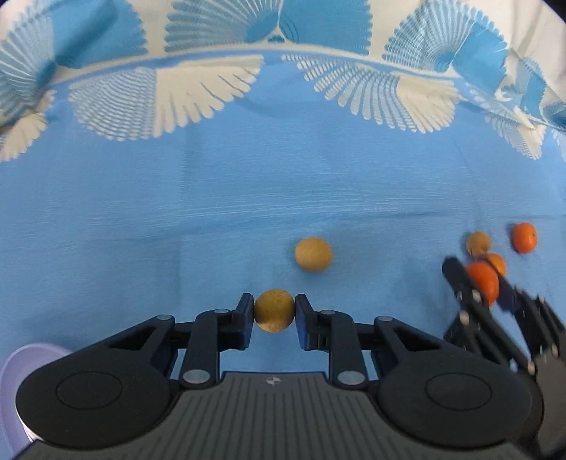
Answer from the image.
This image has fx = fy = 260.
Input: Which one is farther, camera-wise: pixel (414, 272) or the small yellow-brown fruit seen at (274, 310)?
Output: pixel (414, 272)
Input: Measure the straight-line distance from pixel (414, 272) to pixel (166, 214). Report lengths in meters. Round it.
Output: 0.21 m
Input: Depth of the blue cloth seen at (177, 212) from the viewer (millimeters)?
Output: 204 mm
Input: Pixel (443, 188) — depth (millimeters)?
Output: 230 mm
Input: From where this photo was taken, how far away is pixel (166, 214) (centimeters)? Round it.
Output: 20 cm
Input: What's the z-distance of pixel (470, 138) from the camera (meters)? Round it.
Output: 0.26 m
